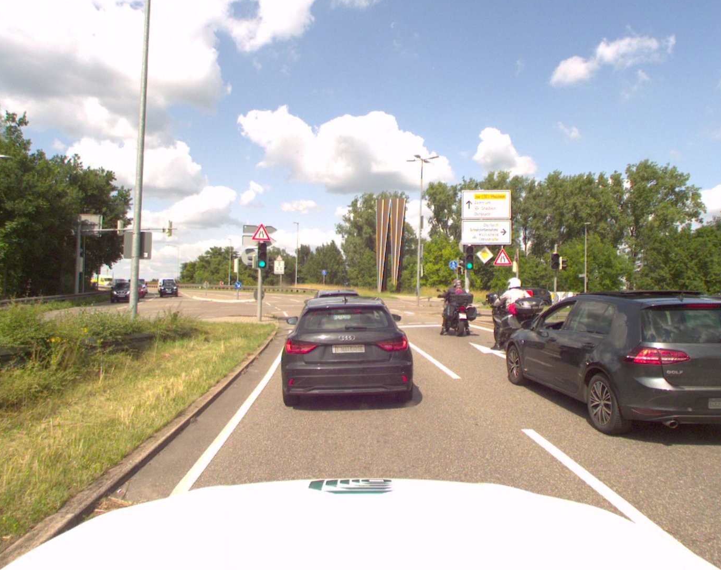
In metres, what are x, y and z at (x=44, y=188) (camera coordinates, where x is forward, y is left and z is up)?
(31.80, 20.20, 6.11)

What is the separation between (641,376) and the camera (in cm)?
498

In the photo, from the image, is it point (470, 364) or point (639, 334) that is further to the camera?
point (470, 364)

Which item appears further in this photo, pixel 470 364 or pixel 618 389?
pixel 470 364

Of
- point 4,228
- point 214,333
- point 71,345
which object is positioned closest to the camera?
point 71,345

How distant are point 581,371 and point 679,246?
85179mm

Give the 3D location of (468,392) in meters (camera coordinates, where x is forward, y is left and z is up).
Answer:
(7.21, -1.51, -1.50)

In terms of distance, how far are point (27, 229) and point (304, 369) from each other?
3241cm

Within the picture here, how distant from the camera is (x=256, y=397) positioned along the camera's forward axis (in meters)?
7.17

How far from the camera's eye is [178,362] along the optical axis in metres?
9.26

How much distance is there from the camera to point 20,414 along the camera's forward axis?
5006 millimetres

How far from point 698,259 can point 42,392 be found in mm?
89174

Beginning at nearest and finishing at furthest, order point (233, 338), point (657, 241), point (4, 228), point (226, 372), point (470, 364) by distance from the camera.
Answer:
1. point (226, 372)
2. point (470, 364)
3. point (233, 338)
4. point (4, 228)
5. point (657, 241)

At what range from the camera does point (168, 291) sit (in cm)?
5076

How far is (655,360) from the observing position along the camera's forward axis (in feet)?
16.2

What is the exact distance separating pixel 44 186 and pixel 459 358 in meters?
31.4

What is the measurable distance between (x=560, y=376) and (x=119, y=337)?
7.35 m

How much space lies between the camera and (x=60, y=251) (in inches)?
1572

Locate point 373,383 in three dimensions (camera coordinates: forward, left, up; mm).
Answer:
(6255, -151, -1192)

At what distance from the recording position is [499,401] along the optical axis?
6815 millimetres

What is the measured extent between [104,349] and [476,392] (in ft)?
18.1

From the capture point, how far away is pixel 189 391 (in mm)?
6897

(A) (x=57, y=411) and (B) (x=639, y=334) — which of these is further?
(A) (x=57, y=411)
